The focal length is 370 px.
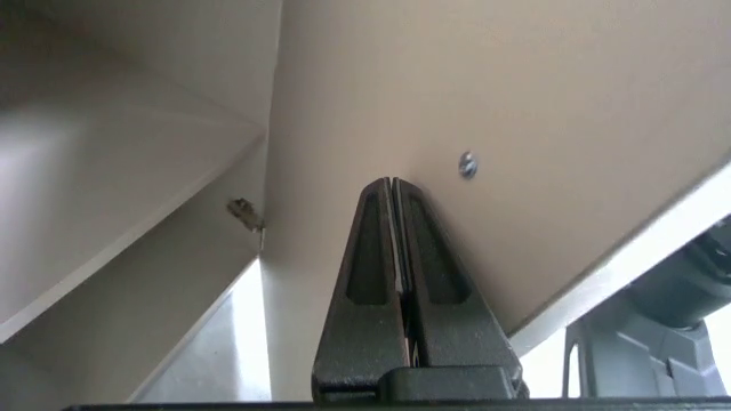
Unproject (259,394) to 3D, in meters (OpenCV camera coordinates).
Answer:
(-0.185, 0.328, 0.652)

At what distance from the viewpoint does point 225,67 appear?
41.3cm

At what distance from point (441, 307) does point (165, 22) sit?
0.46m

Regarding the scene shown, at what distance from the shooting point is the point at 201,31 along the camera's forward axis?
39.6 centimetres

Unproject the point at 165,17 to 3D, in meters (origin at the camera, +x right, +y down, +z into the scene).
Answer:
(-0.217, -0.209, 0.400)

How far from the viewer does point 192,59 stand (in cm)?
42.3

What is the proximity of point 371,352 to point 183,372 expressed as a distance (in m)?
0.69

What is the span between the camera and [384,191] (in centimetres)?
11.3

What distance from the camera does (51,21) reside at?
1.494 feet

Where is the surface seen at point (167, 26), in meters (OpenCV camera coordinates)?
(-0.218, -0.202, 0.407)

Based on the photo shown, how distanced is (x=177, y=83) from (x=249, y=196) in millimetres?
172

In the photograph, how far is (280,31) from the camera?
0.38m

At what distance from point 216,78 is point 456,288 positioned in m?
0.43

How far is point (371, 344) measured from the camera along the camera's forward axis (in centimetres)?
6.9

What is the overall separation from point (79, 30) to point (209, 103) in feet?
0.62

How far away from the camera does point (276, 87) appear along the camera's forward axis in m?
0.41

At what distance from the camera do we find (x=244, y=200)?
0.54 m
